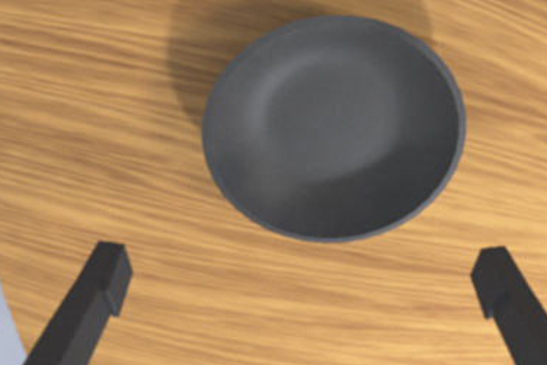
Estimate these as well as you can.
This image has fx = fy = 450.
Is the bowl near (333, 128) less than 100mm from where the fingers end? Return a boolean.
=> True
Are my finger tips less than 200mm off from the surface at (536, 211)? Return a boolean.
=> True
